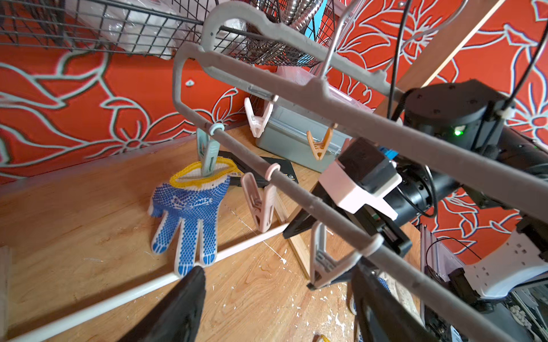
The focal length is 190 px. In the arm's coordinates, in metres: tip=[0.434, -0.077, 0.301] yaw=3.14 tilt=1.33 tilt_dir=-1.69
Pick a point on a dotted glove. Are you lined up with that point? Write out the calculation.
Dotted glove: pixel (190, 207)
Where the gripper would land if lowered straight down: below the picture
Error right in the picture ≈ -0.062 m
Error up in the picture ≈ 0.134 m
Picture right, in the arm's axes = (cos(yaw), sin(yaw)) = (cos(3.14), sin(3.14)) = (-1.000, 0.002)
Picture up, in the arm's axes = (-sin(yaw), cos(yaw)) = (-0.002, -1.000)
Move = error right · picture right + error up · picture up = -0.062 · (-1.000, 0.002) + 0.134 · (-0.002, -1.000) = (0.062, -0.134) m
Target = tip + move = (0.434, -0.077) + (0.062, -0.134) = (0.496, -0.211) m
Distance to move = √(0.062² + (-0.134)²) = 0.148 m
Lined up (within 0.02 m)? 0.148 ≥ 0.02, so no
